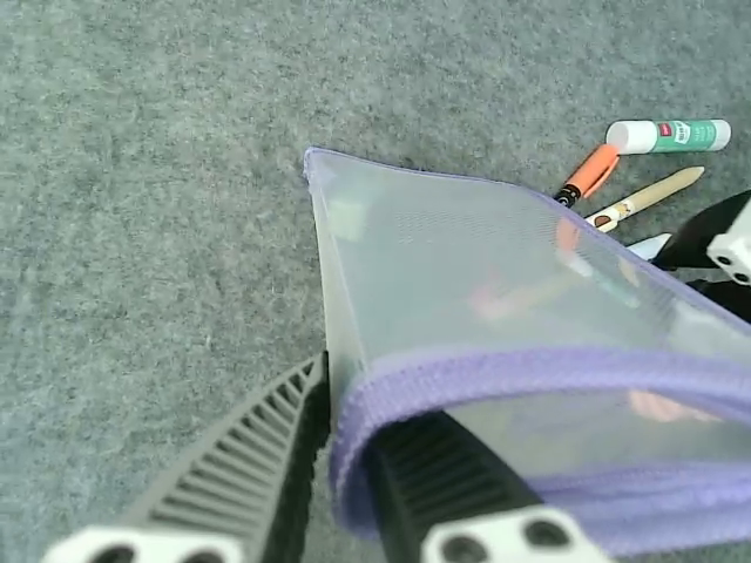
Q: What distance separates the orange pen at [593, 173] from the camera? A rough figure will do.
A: Approximately 0.32 m
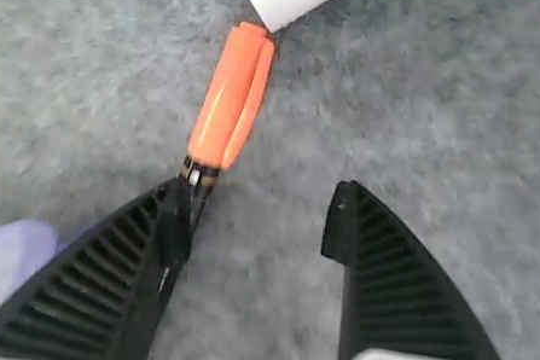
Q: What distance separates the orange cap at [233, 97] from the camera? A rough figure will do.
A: Approximately 0.15 m
